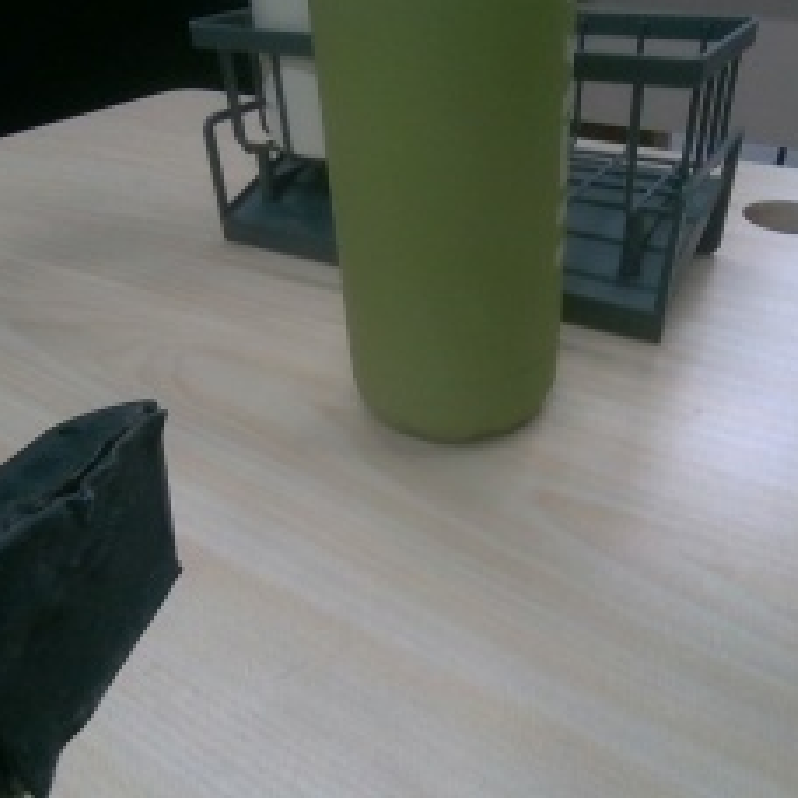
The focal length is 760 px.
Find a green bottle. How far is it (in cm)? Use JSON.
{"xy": [442, 33], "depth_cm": 18.2}
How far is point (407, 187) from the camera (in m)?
0.207
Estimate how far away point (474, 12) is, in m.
0.180
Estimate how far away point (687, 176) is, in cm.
27.6
